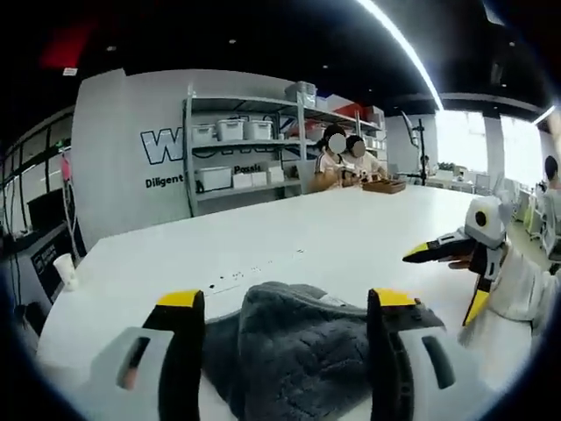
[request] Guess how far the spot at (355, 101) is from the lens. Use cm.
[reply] 423 centimetres.
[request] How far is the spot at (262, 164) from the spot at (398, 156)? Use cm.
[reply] 463 centimetres.
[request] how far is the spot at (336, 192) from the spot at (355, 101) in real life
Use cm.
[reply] 446 centimetres.
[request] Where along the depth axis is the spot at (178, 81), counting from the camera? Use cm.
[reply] 183 centimetres.
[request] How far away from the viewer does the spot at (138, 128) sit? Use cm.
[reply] 168 centimetres.
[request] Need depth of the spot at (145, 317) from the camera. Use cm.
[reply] 21 centimetres.
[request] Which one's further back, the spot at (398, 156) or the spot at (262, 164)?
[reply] The spot at (398, 156).
